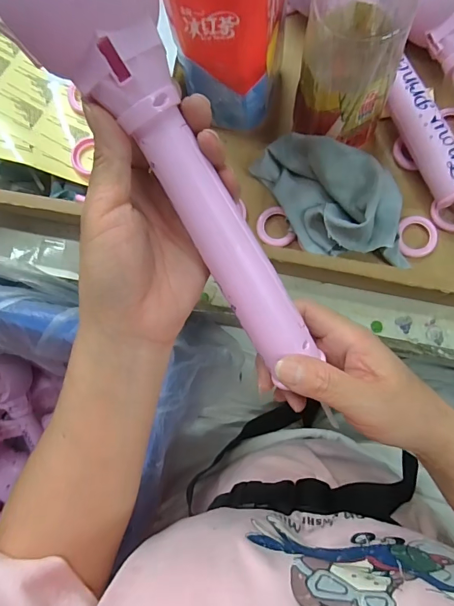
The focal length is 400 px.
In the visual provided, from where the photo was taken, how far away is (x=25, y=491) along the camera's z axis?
0.849 feet

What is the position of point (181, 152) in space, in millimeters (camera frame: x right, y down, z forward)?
(-23, -76, 203)

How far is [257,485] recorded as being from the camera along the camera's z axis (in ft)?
1.230

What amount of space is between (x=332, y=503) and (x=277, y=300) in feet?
0.685

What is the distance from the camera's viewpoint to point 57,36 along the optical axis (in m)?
0.169

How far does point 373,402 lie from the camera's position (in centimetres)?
22.8

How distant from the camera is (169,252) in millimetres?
235

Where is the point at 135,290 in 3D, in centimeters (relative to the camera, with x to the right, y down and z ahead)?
(-4.8, -0.7, 21.2)

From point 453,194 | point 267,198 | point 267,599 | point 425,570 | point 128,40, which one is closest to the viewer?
point 128,40

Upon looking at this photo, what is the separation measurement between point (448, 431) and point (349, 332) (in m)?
0.085

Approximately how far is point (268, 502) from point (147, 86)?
32.7 cm

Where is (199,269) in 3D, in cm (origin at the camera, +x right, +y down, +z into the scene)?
(-1.6, -2.0, 23.9)

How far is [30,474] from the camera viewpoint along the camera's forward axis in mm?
260

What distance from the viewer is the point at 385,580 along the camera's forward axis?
21.7 cm

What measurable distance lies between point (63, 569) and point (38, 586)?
0.017m

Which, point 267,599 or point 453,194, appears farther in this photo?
point 453,194

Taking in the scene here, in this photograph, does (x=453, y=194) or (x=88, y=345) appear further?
(x=453, y=194)

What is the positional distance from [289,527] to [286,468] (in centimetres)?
8.1

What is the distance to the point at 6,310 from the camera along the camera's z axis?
0.358 metres

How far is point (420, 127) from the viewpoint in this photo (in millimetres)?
335

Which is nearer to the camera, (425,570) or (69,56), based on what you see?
(69,56)

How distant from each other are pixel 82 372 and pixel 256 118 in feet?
0.884

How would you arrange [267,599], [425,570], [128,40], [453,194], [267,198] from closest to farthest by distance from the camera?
[128,40], [267,599], [425,570], [453,194], [267,198]
